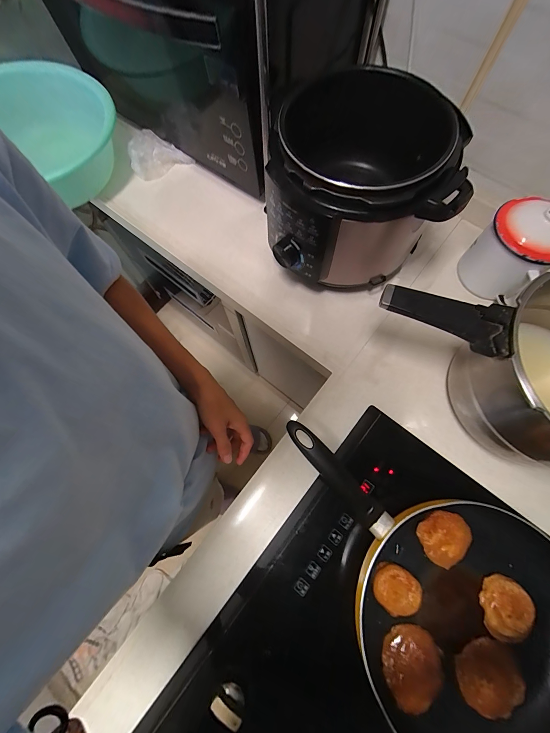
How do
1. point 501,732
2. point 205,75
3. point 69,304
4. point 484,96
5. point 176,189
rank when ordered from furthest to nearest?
point 176,189 → point 484,96 → point 205,75 → point 501,732 → point 69,304

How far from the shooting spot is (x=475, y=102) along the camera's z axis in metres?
0.482

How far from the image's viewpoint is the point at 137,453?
0.277 m

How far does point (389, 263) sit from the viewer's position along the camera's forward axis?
20.90 inches

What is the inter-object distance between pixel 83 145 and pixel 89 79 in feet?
0.415

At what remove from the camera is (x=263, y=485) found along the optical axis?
462 mm

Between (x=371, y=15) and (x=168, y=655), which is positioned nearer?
(x=168, y=655)

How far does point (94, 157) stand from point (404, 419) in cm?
80.3

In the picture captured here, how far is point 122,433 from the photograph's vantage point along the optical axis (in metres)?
0.252

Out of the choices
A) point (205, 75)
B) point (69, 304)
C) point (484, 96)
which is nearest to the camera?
point (69, 304)

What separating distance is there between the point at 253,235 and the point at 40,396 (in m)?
0.518

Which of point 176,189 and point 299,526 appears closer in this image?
point 299,526

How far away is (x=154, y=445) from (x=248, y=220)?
1.648 feet

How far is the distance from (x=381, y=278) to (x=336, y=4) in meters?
0.522

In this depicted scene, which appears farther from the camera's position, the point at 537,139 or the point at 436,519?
the point at 537,139

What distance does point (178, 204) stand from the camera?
64.4 cm

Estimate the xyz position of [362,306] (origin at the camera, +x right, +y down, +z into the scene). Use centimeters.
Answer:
(16.6, -11.4, 54.9)

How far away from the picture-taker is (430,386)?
496 mm

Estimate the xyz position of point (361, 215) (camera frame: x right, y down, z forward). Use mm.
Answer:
(111, -194, 373)

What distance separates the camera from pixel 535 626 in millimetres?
366

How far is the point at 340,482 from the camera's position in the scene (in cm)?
37.7

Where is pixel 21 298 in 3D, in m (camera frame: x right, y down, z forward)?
(-0.140, -0.038, 0.160)

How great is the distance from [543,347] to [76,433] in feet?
2.039
